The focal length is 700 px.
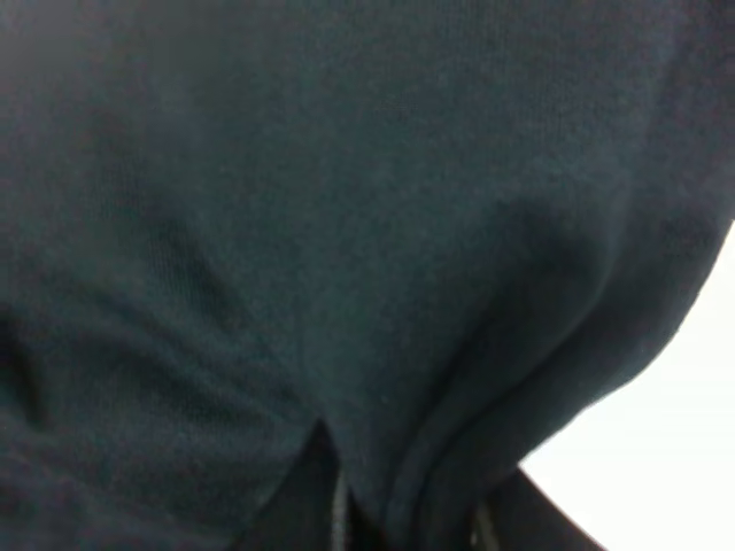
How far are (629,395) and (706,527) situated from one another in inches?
3.23

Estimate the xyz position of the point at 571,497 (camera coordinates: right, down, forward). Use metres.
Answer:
(0.081, 0.090, 0.285)

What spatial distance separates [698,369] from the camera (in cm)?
30.5

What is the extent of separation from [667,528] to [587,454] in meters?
0.06

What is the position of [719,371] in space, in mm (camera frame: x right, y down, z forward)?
(152, 41, 308)

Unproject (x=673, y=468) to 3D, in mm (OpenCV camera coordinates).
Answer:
(131, 83, 306)

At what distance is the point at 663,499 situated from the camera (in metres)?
0.31

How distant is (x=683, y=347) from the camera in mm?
300

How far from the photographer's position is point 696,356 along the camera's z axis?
30.3 centimetres

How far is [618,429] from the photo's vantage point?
0.29m

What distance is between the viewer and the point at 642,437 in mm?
297

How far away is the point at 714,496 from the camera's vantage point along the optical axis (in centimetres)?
31.7

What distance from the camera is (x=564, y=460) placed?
282 millimetres

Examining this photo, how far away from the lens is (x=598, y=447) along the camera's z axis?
28.9 centimetres
